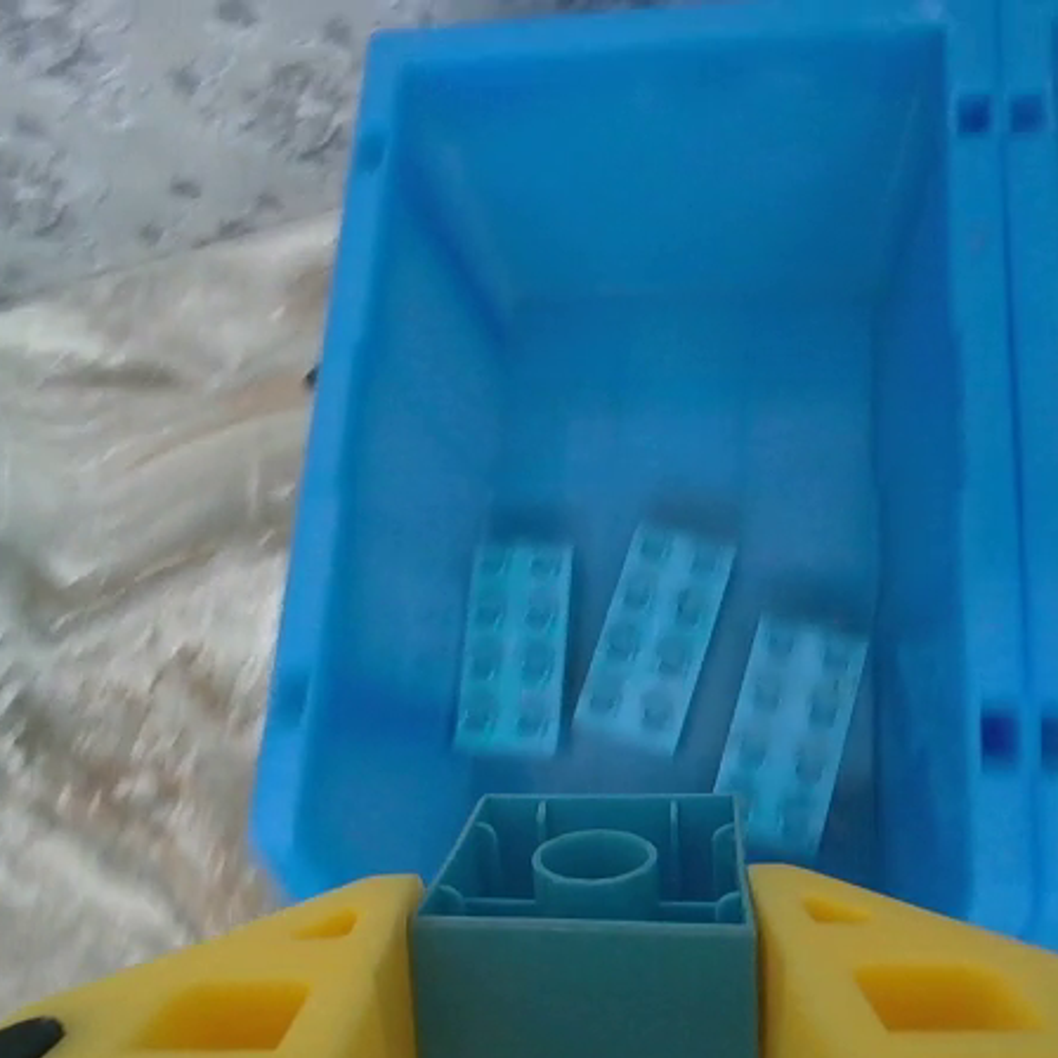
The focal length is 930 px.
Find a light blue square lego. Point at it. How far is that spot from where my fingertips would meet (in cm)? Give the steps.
Where the fingertips would meet: at (582, 916), depth ~ 9.3 cm
Light blue square lego: at (584, 945), depth ~ 8.2 cm
Forward = object depth - fingertip depth = 8.2 - 9.3 = -1.1 cm
Right of the fingertips ~ 0.0 cm
Down from the fingertips ~ -0.2 cm
Distance = sqrt(forward**2 + right**2 + down**2) = sqrt((-1.1)**2 + 0.0**2 + (-0.2)**2) = 1.1 cm
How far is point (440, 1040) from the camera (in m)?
0.08
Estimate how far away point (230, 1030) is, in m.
0.07
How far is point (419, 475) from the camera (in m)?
0.25
